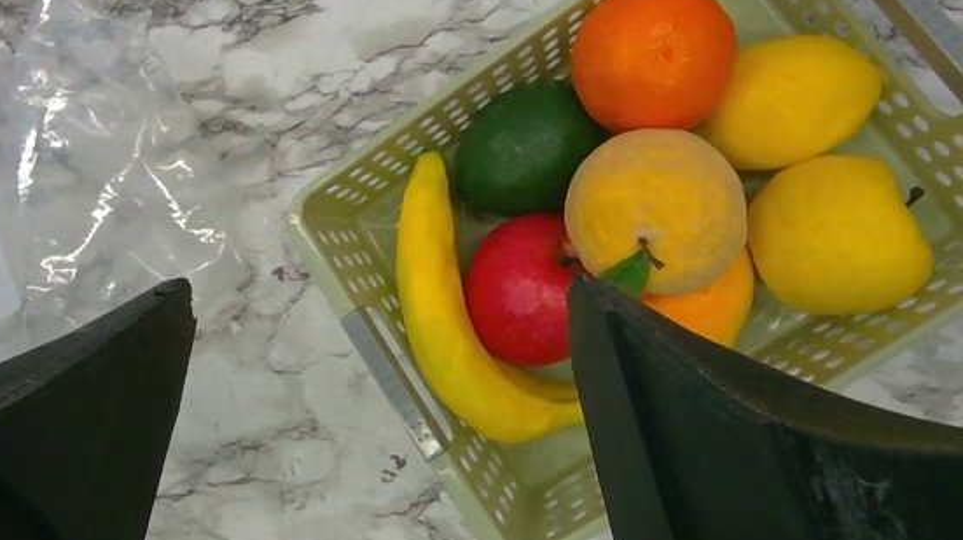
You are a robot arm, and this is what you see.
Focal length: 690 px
1. With x increasing rightward, is the step dx from the image centre to the lemon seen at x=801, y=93 positive?
Options: yes | no
yes
2. Swiping the lemon away from the gripper: right or left, from the camera's view?
Options: right | left
right
